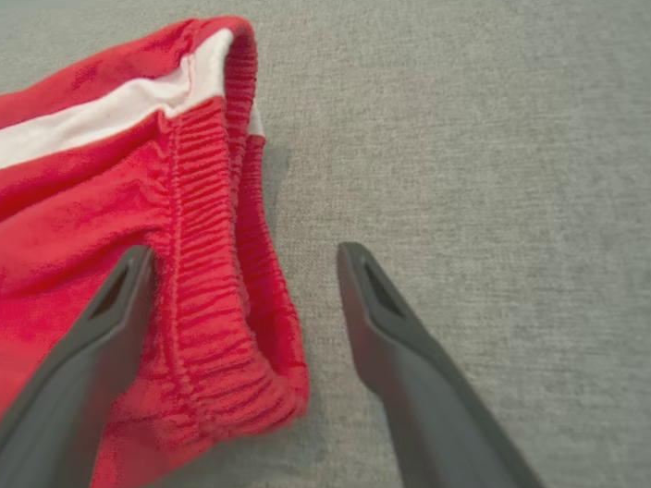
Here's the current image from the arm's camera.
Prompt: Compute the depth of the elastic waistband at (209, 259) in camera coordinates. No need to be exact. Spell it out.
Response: Ten centimetres

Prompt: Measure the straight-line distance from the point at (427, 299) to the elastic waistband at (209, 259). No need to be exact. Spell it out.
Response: Six centimetres

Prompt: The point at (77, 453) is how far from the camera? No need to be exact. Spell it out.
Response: Six centimetres

